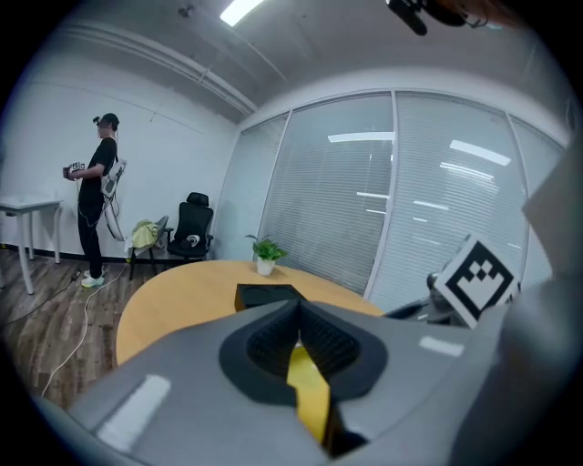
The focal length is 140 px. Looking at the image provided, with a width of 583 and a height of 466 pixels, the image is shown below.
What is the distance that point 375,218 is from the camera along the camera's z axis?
2.580 feet

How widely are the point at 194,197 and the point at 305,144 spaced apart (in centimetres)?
170.4

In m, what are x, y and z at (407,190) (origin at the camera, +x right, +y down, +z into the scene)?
(0.702, -0.256, 0.689)

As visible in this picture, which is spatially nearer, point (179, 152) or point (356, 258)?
point (356, 258)

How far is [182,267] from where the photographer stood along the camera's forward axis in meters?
0.52

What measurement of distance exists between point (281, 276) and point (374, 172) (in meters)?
0.90

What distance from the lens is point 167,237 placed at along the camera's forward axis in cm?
144.7

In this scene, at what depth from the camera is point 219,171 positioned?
78.07 inches

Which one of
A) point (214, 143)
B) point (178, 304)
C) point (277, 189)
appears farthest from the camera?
point (214, 143)

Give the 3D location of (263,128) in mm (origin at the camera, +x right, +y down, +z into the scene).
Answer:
(-406, -1385, 1564)

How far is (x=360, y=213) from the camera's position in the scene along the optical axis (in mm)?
844

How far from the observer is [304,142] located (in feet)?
3.79

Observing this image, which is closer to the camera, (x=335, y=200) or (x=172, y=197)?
(x=335, y=200)

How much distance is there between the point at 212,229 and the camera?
1982 mm

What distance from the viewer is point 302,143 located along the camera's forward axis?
1.17 meters

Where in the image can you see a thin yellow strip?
[310, 391]

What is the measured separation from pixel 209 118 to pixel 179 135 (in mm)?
570

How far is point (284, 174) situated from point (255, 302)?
1.17 metres
